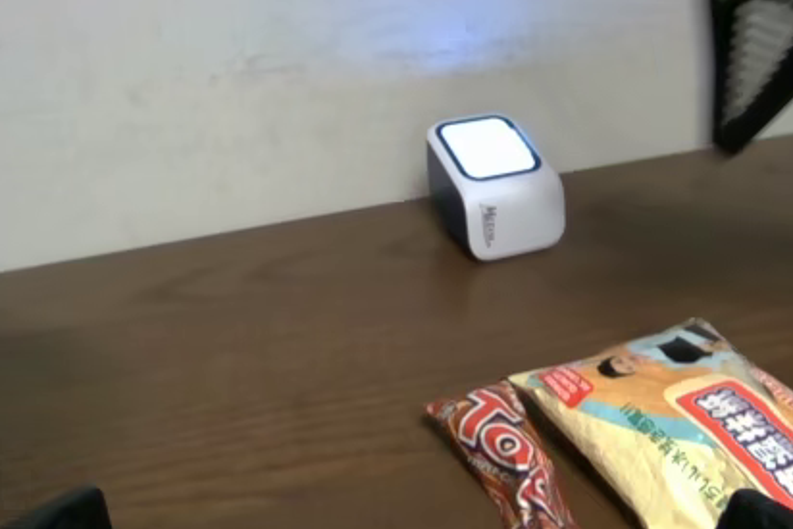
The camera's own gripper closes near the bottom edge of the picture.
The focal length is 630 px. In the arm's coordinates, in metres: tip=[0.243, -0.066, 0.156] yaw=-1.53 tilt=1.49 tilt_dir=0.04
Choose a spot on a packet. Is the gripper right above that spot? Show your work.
Packet: pixel (693, 429)
Going straight down, the gripper lands: below the picture
Offset right in the picture ≈ 0.124 m
Offset up in the picture ≈ 0.149 m
Picture right, in the arm's axes = (cos(yaw), sin(yaw)) = (cos(-1.53), sin(-1.53)) = (0.041, -0.999)
Picture up, in the arm's axes = (-sin(yaw), cos(yaw)) = (0.999, 0.041)
Move = offset right · picture right + offset up · picture up = 0.124 · (0.041, -0.999) + 0.149 · (0.999, 0.041) = (0.154, -0.118) m
Goal = tip + move = (0.243, -0.066) + (0.154, -0.118) = (0.397, -0.184) m
Distance to move = √(0.154² + (-0.118)²) = 0.194 m
Lined up (within 0.02 m)? 0.194 ≥ 0.02, so no
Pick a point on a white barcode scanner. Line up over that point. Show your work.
White barcode scanner: pixel (495, 187)
Going straight down, the gripper lands: below the picture
Offset right in the picture ≈ 0.065 m
Offset up in the picture ≈ 0.407 m
Picture right, in the arm's axes = (cos(yaw), sin(yaw)) = (cos(-1.53), sin(-1.53)) = (0.041, -0.999)
Picture up, in the arm's axes = (-sin(yaw), cos(yaw)) = (0.999, 0.041)
Move = offset right · picture right + offset up · picture up = 0.065 · (0.041, -0.999) + 0.407 · (0.999, 0.041) = (0.409, -0.048) m
Goal = tip + move = (0.243, -0.066) + (0.409, -0.048) = (0.652, -0.114) m
Distance to move = √(0.409² + (-0.048)²) = 0.412 m
Lined up to begin with (within 0.02 m)? 0.412 ≥ 0.02, so no
